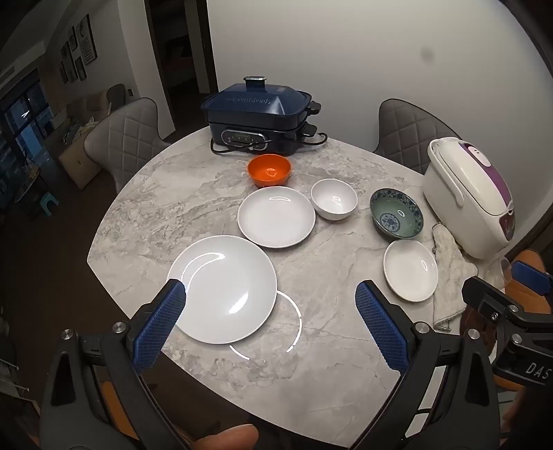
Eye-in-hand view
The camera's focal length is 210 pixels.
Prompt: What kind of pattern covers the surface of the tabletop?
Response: Grey, marble-like veining

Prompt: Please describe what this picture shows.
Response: The picture shows a robotic gripper positioned over a dining table set with several plates and bowls, with kitchen appliances at the edges of the table and chairs around it.

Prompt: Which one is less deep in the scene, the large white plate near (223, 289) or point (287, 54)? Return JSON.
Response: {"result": "large white plate near (223, 289)"}

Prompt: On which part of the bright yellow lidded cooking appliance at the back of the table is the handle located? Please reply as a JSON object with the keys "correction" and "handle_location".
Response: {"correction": "The lidded cooking appliance is dark blue, not bright yellow.", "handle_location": "on top of the lid"}

